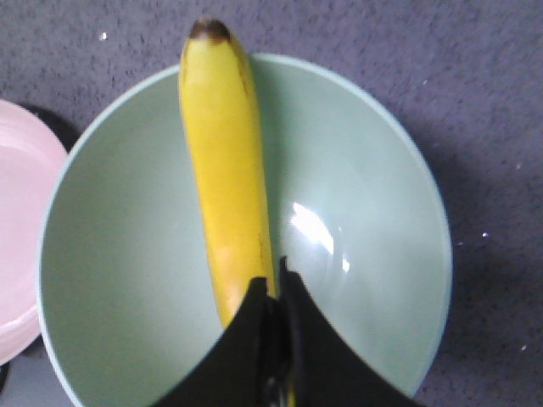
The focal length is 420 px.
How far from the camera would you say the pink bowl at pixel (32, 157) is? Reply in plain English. The camera is 32 cm from the pink bowl at pixel (32, 157).
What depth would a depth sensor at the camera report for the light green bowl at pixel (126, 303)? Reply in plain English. About 25 cm.
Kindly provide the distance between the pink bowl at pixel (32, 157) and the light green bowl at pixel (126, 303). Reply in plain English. Around 15 cm, point to point.
